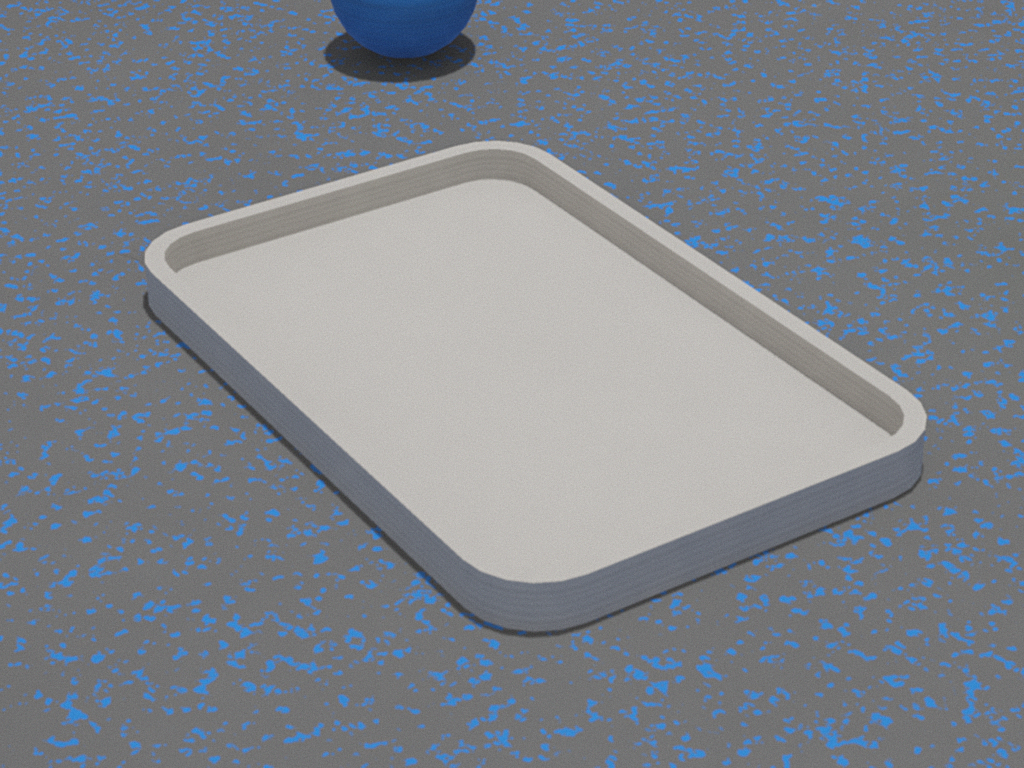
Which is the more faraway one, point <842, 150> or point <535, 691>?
point <842, 150>
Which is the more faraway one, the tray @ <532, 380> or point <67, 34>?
point <67, 34>
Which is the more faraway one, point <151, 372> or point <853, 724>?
point <151, 372>
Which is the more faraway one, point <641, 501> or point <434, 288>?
point <434, 288>
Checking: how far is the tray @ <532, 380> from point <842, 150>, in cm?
14.6 centimetres
